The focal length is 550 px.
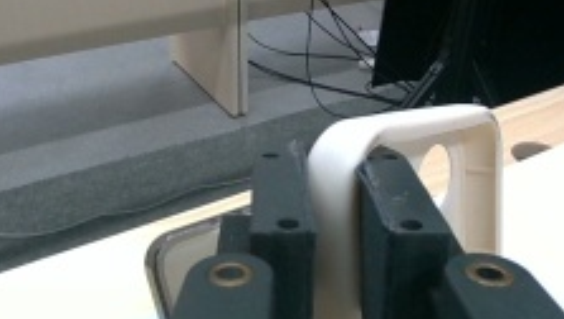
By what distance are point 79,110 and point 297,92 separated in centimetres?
76.9

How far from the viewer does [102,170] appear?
157.6 cm

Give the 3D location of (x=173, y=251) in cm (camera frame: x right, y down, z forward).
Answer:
(-3.1, 2.6, 15.5)

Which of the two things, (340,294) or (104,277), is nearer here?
(340,294)

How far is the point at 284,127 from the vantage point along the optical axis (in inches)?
70.58

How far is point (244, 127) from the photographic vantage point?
178.9cm

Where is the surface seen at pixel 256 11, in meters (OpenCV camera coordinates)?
(-0.078, -0.455, 1.674)

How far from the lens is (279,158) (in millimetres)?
109

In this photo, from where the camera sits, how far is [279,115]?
1866 mm

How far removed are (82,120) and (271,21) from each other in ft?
3.203

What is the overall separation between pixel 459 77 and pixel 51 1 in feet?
3.594

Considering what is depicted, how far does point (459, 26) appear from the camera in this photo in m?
1.458

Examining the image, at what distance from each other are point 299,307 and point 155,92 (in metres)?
1.990

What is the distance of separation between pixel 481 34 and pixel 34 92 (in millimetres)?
1535

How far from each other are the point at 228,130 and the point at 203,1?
41.9 centimetres

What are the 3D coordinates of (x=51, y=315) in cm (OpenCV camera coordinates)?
(-14.3, 9.7, 34.0)

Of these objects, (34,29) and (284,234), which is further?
(34,29)

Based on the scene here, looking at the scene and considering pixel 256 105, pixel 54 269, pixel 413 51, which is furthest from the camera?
pixel 256 105

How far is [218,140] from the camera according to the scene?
1727mm

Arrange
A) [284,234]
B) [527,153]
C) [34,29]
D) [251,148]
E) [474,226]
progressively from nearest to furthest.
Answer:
[284,234], [474,226], [527,153], [34,29], [251,148]

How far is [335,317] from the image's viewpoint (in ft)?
0.316

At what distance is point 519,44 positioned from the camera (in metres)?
1.385
